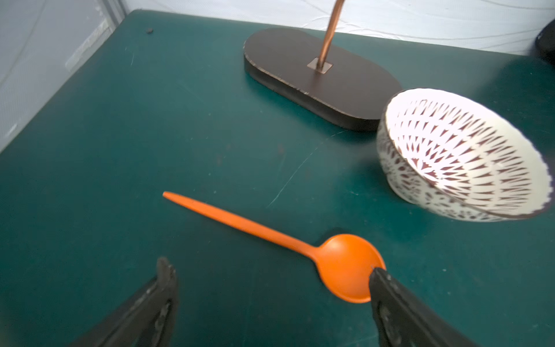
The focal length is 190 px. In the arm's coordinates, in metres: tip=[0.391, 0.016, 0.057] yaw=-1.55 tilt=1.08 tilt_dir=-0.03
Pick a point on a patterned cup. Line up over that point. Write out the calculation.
Patterned cup: pixel (461, 164)
Going straight down, the gripper lands at: (269, 287)
Offset right in the image: about 0.173 m
Offset up in the image: about 0.088 m
Image right, in the arm's axes = (cos(yaw), sin(yaw)) = (cos(-1.55), sin(-1.55)) = (0.021, -1.000)
Image up, in the arm's axes = (-sin(yaw), cos(yaw)) = (1.000, 0.021)
Move = offset right * image right + offset up * image up = 0.173 * (0.021, -1.000) + 0.088 * (1.000, 0.021) = (0.092, -0.171) m
Goal = tip + move = (0.391, 0.016) + (0.092, -0.171) = (0.483, -0.155) m
Distance to move = sqrt(0.092^2 + (-0.171)^2) = 0.194 m
Lined up to begin with (within 0.02 m)? 0.194 >= 0.02, so no
